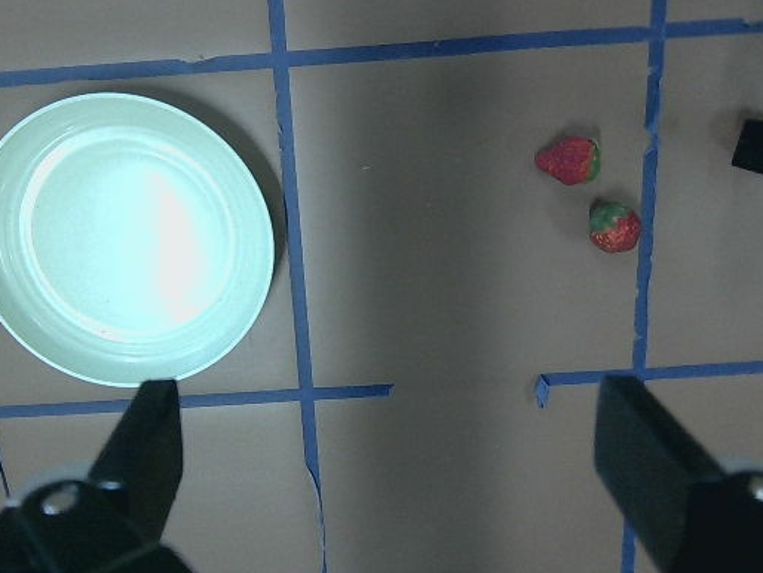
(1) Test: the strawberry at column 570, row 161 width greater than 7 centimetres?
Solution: no
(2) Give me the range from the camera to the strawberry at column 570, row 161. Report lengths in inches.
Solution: 16.9 inches
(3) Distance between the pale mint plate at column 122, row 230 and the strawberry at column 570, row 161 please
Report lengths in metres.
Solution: 0.293 metres
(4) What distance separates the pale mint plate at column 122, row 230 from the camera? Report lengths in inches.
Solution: 18.3 inches
